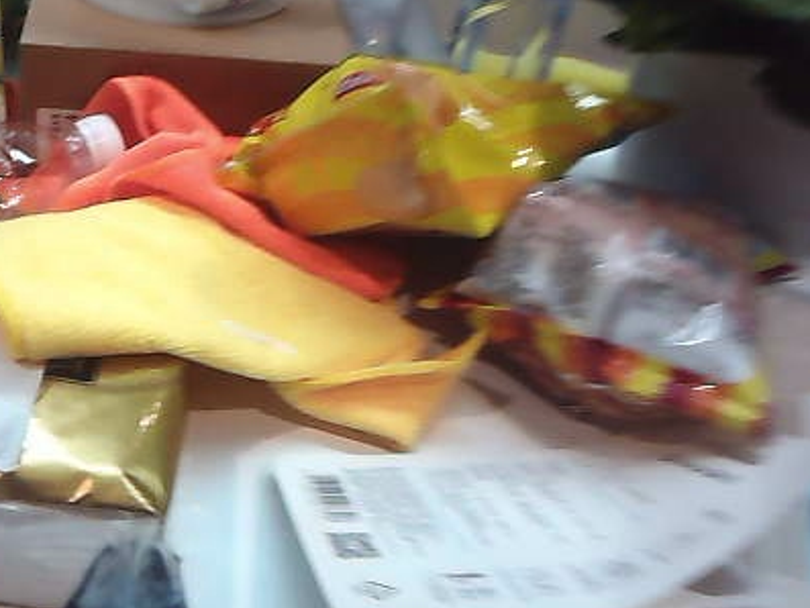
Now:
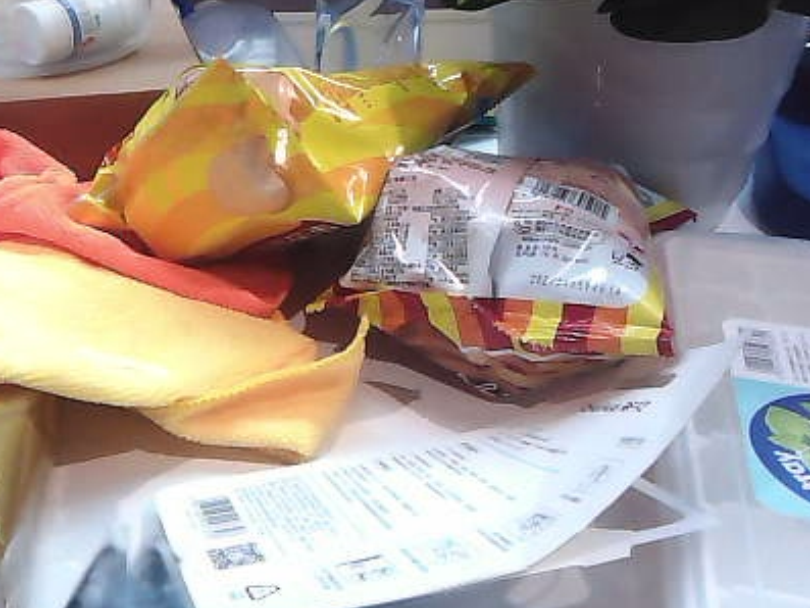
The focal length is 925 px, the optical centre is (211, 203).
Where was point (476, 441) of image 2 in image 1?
[563, 463]
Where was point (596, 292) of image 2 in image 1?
[704, 362]
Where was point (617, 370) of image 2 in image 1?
[702, 427]
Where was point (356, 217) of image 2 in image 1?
[483, 232]
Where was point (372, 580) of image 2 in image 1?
[477, 600]
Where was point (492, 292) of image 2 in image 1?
[604, 337]
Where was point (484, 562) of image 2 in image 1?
[577, 602]
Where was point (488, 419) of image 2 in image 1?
[572, 438]
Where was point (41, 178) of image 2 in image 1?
[193, 139]
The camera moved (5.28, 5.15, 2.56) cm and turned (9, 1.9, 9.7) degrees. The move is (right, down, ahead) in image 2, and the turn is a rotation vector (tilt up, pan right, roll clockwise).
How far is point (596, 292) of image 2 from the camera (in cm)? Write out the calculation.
In image 1: (704, 362)
Lens distortion: small
With the camera's turn undone = (704, 362) rotated by (-9, -1.9, -9.7) degrees = (713, 426)
Shift in y = 426 - 292 = 134 px
Pixels from centre = 426 - 203 = 223 px
Depth = (focal length × move down - pixels from centre × move ahead) / shift = (925 × 5.15 - 223 × 2.56) / 134 = (4763.75 - 570.88) / 134 = 4192.87 / 134 = 31.3 cm
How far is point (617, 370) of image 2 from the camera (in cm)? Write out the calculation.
In image 1: (702, 427)
Lens distortion: small
With the camera's turn undone = (702, 427) rotated by (-9, -1.9, -9.7) degrees = (728, 494)
Shift in y = 494 - 370 = 124 px
Pixels from centre = 494 - 203 = 291 px
Depth = (focal length × move down - pixels from centre × move ahead) / shift = (925 × 5.15 - 291 × 2.56) / 124 = (4763.75 - 744.96) / 124 = 4018.79 / 124 = 32.4 cm
